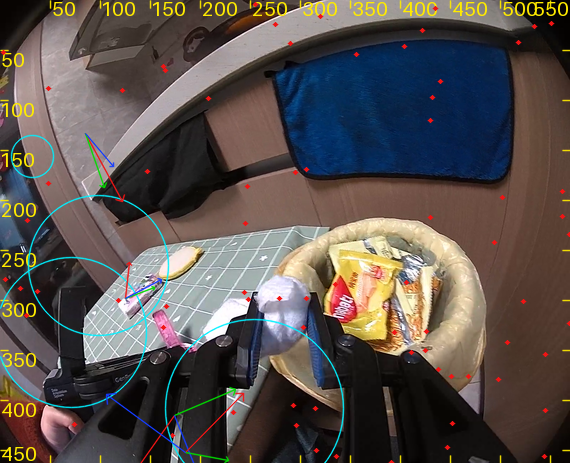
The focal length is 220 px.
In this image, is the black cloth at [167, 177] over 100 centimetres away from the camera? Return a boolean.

False

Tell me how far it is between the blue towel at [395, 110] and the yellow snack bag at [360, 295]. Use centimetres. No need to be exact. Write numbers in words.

Twenty-four centimetres.

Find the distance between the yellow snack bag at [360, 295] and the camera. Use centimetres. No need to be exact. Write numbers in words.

Twenty-two centimetres.

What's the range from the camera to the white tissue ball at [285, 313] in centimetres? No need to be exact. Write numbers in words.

Ten centimetres.

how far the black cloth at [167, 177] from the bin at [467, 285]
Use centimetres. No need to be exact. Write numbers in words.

Fifty-eight centimetres.

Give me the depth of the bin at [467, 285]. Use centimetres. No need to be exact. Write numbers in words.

Sixteen centimetres.

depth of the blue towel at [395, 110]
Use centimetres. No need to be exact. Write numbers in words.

Twenty-three centimetres.

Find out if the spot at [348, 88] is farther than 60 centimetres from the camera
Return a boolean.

False

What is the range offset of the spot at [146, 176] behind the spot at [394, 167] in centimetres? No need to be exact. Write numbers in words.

Eighteen centimetres.

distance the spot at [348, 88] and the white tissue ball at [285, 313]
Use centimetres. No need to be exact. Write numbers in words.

Twenty-nine centimetres.

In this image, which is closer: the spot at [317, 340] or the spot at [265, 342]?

The spot at [317, 340].

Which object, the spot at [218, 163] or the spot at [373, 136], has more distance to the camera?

The spot at [218, 163].

